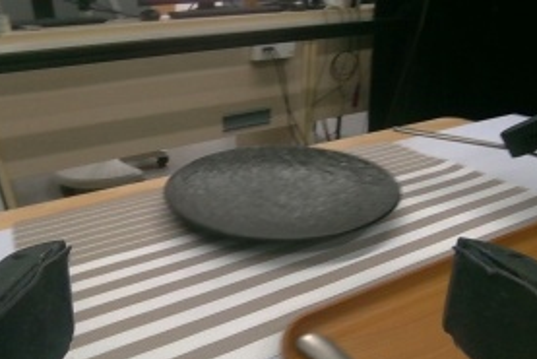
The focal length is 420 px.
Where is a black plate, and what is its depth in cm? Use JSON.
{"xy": [258, 193], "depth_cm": 39.2}
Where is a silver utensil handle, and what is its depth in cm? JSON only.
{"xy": [318, 348], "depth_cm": 21.7}
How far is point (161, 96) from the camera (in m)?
1.42
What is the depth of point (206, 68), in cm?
144.5
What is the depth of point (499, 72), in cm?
115.7
